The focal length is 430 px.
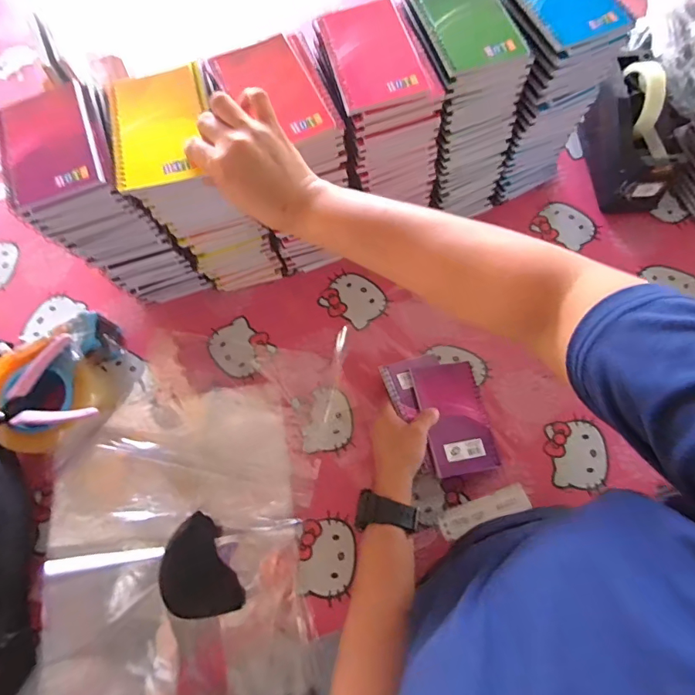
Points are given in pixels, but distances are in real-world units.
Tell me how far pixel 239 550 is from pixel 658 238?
0.67 meters

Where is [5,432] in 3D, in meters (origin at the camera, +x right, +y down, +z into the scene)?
(-0.384, 0.096, 0.485)

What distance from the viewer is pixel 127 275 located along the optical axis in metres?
0.53

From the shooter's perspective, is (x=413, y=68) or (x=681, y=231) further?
(x=681, y=231)

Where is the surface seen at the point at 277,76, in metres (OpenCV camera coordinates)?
(-0.068, -0.262, 0.419)

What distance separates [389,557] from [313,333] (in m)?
0.29

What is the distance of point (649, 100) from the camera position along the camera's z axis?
546 mm

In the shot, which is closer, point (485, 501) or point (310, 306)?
point (485, 501)

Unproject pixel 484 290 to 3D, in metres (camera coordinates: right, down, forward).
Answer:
(0.098, -0.040, 0.309)

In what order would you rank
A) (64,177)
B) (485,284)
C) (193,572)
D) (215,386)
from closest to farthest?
(485,284) < (64,177) < (193,572) < (215,386)

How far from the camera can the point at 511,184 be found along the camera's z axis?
1.974ft

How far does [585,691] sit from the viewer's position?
193 millimetres

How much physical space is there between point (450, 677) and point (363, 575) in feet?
0.54

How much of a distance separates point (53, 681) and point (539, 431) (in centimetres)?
58.5

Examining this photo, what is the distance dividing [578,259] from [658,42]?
1.750 feet

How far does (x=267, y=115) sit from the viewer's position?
0.36m

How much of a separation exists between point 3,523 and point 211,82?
489 millimetres

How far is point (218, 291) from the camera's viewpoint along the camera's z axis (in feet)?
1.95

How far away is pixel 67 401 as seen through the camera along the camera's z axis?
491 mm

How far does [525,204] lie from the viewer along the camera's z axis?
2.062 ft

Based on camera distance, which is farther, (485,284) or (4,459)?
(4,459)

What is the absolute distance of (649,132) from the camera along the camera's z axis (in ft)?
1.80

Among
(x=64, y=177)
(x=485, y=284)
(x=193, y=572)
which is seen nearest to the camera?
(x=485, y=284)
